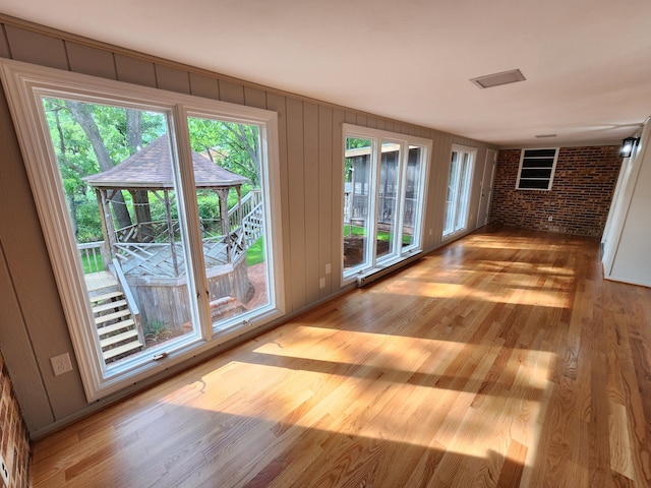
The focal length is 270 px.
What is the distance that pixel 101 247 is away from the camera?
5.54 feet

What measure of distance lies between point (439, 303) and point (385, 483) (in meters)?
2.13

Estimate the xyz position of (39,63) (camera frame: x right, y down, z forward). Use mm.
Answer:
(-1350, -851, 1291)

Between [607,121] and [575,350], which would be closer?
[575,350]

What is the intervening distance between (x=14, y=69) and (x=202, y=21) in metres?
0.87

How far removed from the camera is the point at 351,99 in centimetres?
253

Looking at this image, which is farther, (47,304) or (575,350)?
(575,350)

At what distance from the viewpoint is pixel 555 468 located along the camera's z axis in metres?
1.36

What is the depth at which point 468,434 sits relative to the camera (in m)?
1.54

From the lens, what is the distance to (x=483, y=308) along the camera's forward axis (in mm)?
2998

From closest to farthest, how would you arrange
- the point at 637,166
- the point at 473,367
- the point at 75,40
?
the point at 75,40 < the point at 473,367 < the point at 637,166

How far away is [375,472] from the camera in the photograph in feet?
4.44

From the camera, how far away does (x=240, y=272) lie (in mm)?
2633

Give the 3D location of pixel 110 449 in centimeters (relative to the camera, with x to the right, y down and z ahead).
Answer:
(-116, 111, 148)

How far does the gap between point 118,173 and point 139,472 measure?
5.34ft

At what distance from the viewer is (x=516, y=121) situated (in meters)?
3.61

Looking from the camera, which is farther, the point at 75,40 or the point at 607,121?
the point at 607,121

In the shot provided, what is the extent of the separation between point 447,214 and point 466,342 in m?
3.93

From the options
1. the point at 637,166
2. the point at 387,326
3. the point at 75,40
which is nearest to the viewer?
the point at 75,40

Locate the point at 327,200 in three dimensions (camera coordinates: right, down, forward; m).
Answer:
(0.02, -0.46, 2.93)

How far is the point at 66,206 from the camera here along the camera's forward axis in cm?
146

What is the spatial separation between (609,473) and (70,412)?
2901 millimetres

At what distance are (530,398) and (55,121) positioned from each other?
3240 mm
